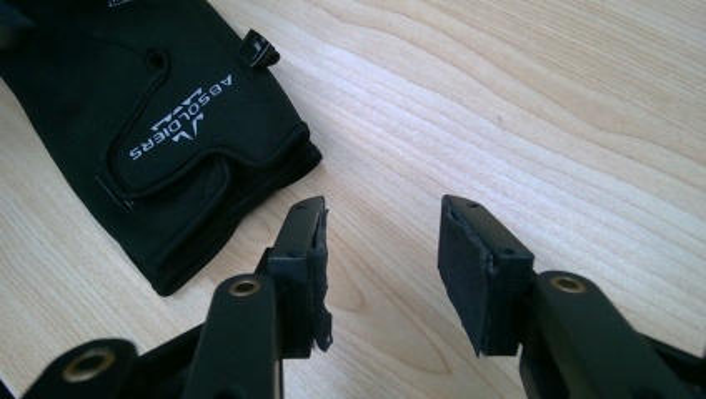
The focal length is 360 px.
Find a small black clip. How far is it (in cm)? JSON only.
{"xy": [258, 54], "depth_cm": 14.7}
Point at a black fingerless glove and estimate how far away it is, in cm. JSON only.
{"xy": [172, 130], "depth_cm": 14.3}
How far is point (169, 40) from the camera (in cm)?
15.9
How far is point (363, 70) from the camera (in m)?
0.180
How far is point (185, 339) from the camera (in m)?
0.066
